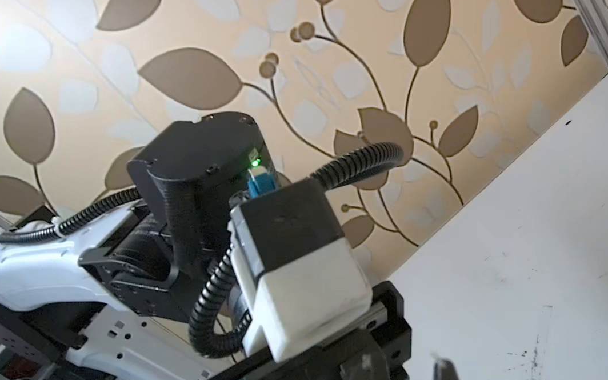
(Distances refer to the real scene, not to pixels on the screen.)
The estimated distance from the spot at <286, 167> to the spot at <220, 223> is 53.4 centimetres.
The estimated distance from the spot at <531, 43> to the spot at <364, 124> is 35.0 centimetres.
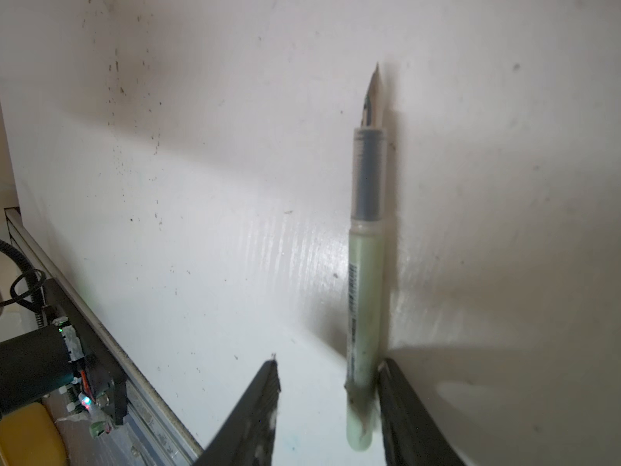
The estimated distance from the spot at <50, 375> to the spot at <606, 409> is 41.0 centimetres.
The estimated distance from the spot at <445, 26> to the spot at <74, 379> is 42.2 centimetres.
